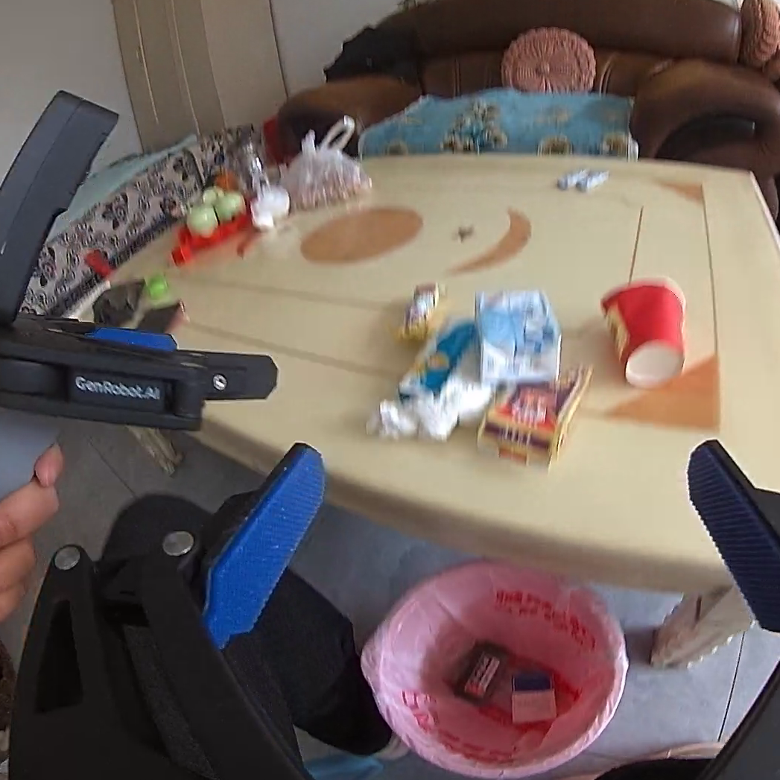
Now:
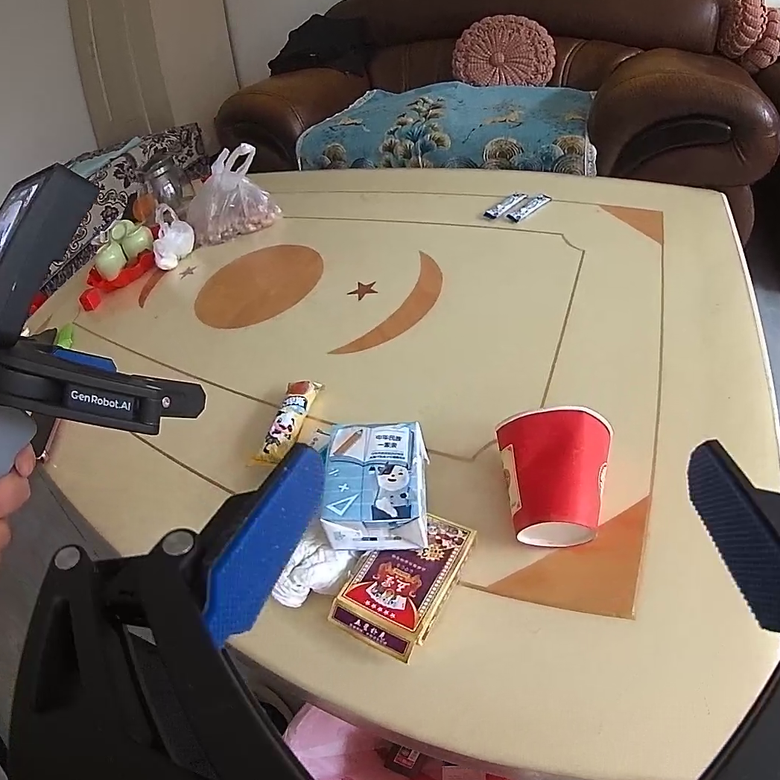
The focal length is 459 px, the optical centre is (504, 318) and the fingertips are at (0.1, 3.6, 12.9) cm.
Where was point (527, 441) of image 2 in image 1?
[628, 300]
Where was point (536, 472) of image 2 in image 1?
[637, 319]
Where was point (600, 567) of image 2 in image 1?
[685, 398]
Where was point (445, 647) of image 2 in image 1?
[574, 458]
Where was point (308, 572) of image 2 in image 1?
[456, 403]
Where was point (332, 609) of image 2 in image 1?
[482, 426]
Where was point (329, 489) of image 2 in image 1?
[485, 326]
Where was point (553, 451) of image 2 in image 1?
[648, 306]
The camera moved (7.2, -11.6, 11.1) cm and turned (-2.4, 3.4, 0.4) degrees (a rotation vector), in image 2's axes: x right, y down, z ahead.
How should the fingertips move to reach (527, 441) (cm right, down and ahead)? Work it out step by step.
Same point in image 1: (628, 300)
Lens distortion: small
Corrected for the turn = (628, 300) rotated by (2.4, -3.4, -0.4) degrees = (599, 280)
Disparity in y = 280 − 441 = -161 px
Pixels from centre = 280 − 318 = -38 px
Depth = (focal length × move down − pixels from centre × move ahead) ÷ disparity = (459 × (-11.6) − (-38) × 11.1) ÷ (-161) = (-5324.4 − (-421.8)) ÷ (-161) = -4902.6 ÷ (-161) = 30.5 cm
Right of the camera ≈ 1.6 cm
Down from the camera ≈ 8.4 cm
From the fingertips = (right, down, depth) − fingertips = (1.6, 8.4, 30.5) − (0.1, 3.6, 12.9) = (1.5, 4.8, 17.6) cm
Between the fingers? no
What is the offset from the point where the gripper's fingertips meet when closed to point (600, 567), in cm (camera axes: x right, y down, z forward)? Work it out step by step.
Same point in image 1: (685, 398)
Lens distortion: too large to triangulate
Depth ≈ 27.4 cm
Right of the camera ≈ 6.5 cm
Down from the camera ≈ 16.9 cm
From the fingertips = (right, down, depth) − fingertips = (6.5, 16.9, 27.4) − (0.1, 3.6, 12.9) = (6.4, 13.3, 14.5) cm
Between the fingers? no
